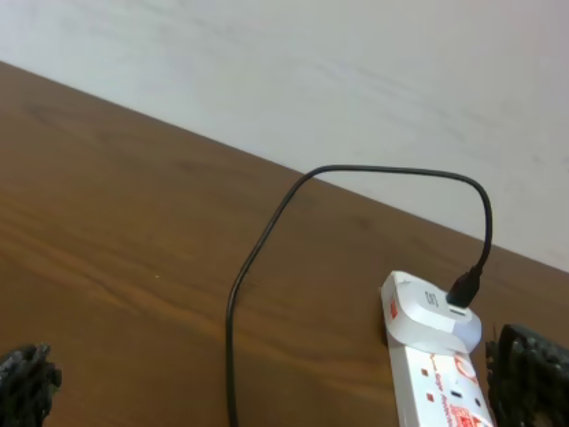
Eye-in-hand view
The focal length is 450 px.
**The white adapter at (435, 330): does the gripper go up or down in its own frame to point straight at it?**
Down

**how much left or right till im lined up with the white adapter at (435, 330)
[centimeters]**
Right by 13.1 centimeters

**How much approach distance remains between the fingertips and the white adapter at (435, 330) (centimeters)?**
About 19.2 centimeters

